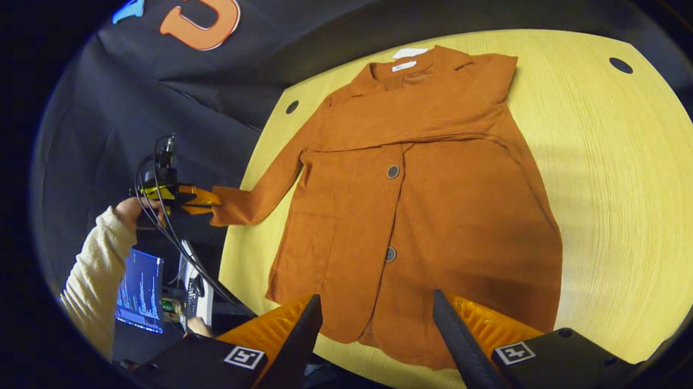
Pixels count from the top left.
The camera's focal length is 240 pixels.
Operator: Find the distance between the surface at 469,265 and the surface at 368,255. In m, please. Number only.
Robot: 0.141
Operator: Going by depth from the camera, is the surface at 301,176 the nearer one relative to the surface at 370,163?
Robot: no
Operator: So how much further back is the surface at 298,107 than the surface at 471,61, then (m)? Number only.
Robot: 0.343
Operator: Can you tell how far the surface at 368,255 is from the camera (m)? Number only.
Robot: 0.322
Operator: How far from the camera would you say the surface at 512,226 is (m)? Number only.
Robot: 0.218
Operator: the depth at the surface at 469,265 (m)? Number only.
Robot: 0.234
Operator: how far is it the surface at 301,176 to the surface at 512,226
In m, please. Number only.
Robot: 0.404
